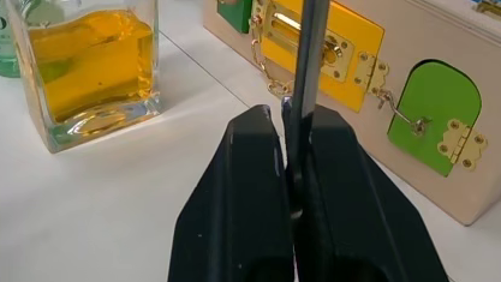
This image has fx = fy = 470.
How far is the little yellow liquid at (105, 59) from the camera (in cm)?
30.5
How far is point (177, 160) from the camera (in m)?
0.333
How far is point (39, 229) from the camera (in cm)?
27.7
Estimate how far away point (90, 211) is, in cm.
29.2
